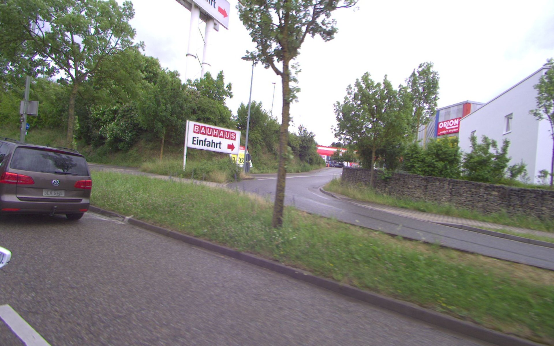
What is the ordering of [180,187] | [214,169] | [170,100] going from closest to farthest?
[180,187]
[214,169]
[170,100]

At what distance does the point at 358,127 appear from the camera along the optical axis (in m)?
16.5

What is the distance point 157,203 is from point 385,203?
953cm

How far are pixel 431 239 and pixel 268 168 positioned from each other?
28530mm

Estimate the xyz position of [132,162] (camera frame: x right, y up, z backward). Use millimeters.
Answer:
(-13195, 1563, -25741)

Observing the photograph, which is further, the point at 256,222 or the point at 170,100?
the point at 170,100

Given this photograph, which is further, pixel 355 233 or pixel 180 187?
pixel 180 187

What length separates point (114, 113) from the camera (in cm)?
2752

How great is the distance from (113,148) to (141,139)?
307 cm

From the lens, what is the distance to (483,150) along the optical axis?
43.8ft

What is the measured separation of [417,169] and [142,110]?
20469 mm

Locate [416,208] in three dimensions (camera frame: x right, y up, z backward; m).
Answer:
(5.90, -1.13, -12.12)

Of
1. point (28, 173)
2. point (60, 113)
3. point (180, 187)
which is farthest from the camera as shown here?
point (60, 113)

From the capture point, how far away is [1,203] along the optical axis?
193 inches

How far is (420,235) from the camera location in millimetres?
5793

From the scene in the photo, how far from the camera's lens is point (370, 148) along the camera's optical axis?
16820mm

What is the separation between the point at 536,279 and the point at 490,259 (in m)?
0.61

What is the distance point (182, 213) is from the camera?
23.0 ft

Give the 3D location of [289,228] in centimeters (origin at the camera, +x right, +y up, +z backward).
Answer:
(23, -94, -579)

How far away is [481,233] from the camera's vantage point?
26.6 ft

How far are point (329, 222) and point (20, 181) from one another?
5.86 meters

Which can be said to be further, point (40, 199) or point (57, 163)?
point (57, 163)

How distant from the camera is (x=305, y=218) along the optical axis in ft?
21.7
